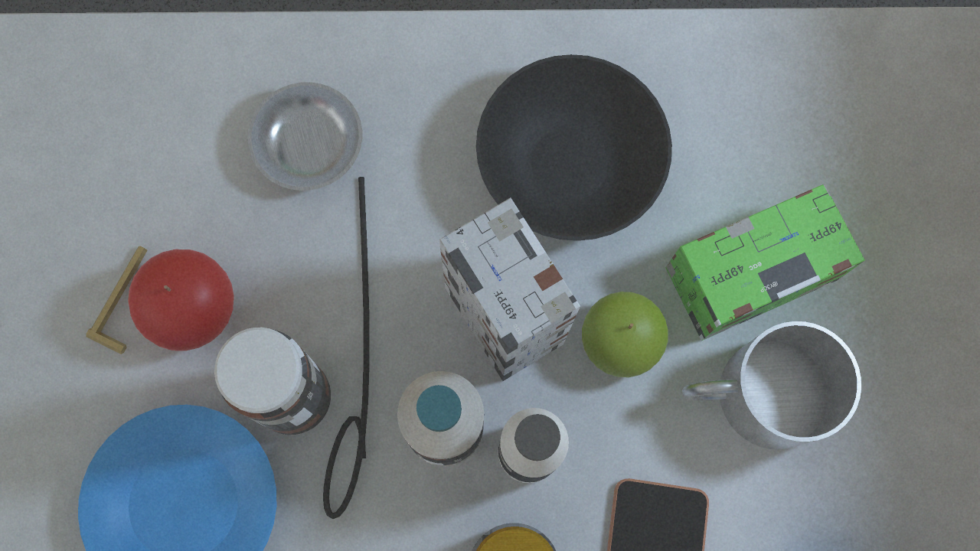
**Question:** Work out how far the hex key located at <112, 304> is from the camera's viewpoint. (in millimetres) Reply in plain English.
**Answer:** The hex key located at <112, 304> appears at a camera distance of 905 mm.

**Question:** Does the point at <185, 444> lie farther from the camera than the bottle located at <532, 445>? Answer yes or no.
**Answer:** yes

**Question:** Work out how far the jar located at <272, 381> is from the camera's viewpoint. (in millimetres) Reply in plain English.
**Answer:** The photo places the jar located at <272, 381> at a depth of 745 mm.

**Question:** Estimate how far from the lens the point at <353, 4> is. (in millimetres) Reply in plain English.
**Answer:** From the viewpoint of this photo, the point at <353, 4> is 1816 mm away.

